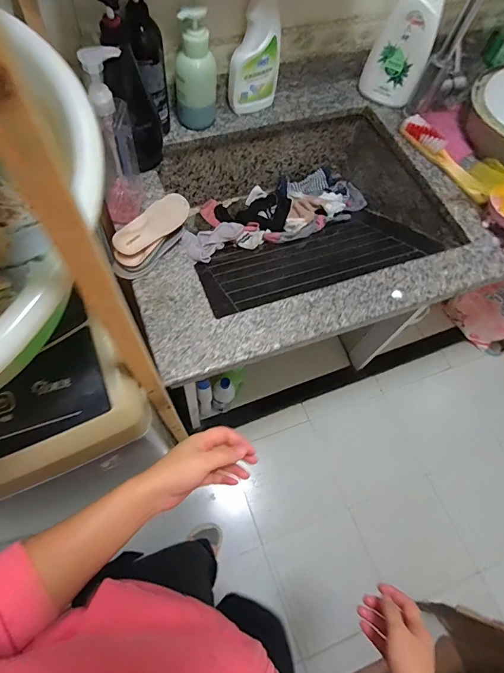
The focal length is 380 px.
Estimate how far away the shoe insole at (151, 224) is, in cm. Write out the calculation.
Opposite edges: (118, 252), (186, 199)
Real size across the line of sight ≈ 14.2 cm
Size in the image = √((186 - 118)² + (252 - 199)²) = 86 px
Depth = focal length · real size / size in the image = 380 · 14.2 / 86 = 62.7 cm
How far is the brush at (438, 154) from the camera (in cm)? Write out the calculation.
Opposite edges: (404, 119), (488, 198)
Real size across the line of sight ≈ 22.8 cm
Size in the image = √((488 - 404)² + (198 - 119)²) = 115 px
Depth = focal length · real size / size in the image = 380 · 22.8 / 115 = 75.3 cm
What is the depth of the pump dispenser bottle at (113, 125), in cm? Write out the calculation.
Opposite edges: (96, 45), (132, 220)
Real size across the line of sight ≈ 26.9 cm
Size in the image = √((132 - 96)² + (220 - 45)²) = 179 px
Depth = focal length · real size / size in the image = 380 · 26.9 / 179 = 57.1 cm
